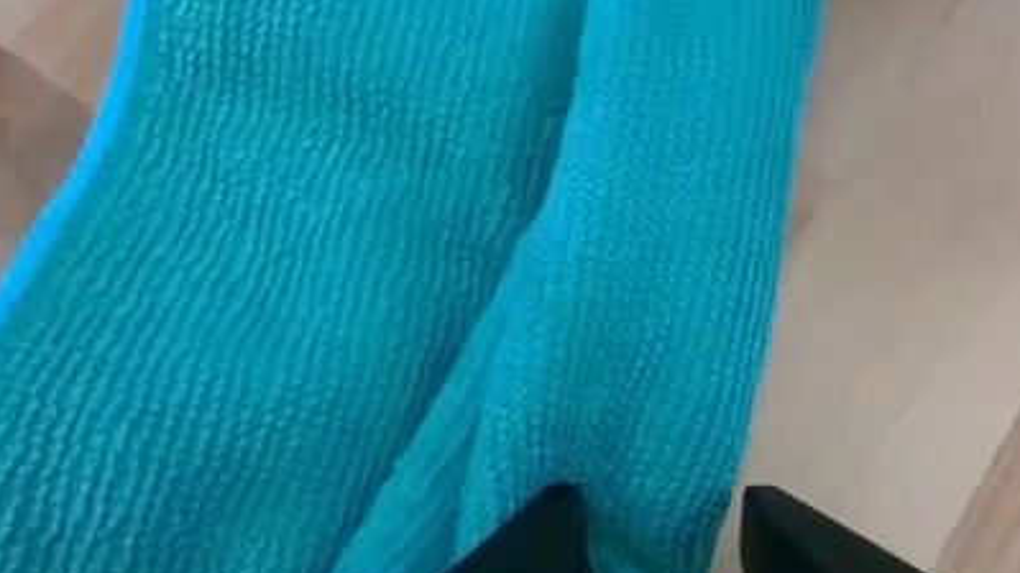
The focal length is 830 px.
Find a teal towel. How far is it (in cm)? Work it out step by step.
Location: (377, 305)
Edges: (37, 224), (760, 362)
Size in the image = sqrt((760 - 37)^2 + (362 - 224)^2) = 736 px
Real size: about 9.3 cm
Distance from the camera = focal length * real size / size in the image = 830 * 9.3 / 736 = 10.5 cm
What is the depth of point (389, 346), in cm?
10.9
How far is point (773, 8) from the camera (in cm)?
11.7
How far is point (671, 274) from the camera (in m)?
0.108
